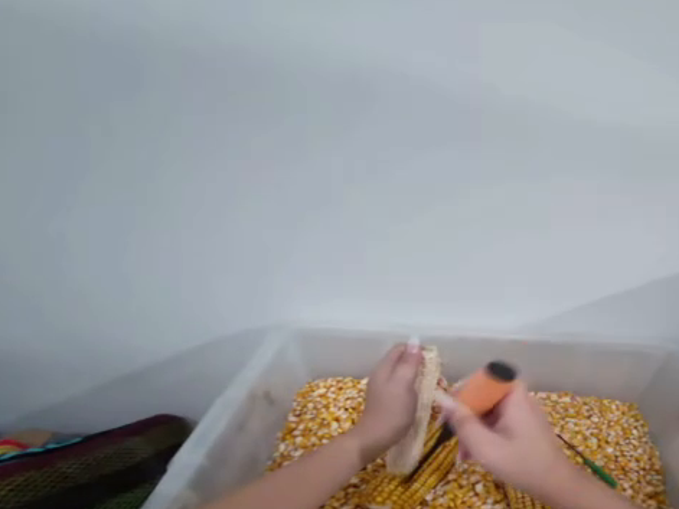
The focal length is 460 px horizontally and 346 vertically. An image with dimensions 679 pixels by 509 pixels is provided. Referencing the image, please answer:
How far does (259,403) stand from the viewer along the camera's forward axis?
48.3 cm

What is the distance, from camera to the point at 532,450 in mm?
251

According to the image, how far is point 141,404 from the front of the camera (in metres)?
0.705

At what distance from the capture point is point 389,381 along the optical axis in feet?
1.268

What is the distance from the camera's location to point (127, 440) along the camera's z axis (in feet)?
2.144

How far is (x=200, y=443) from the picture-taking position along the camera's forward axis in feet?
1.303

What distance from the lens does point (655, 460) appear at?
41.7cm

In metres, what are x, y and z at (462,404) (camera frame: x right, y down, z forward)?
(0.080, 0.134, 0.290)

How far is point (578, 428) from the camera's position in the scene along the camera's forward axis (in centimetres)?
46.9

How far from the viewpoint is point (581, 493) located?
226mm

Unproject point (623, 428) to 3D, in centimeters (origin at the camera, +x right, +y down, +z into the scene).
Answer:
(35.0, 28.5, 46.6)
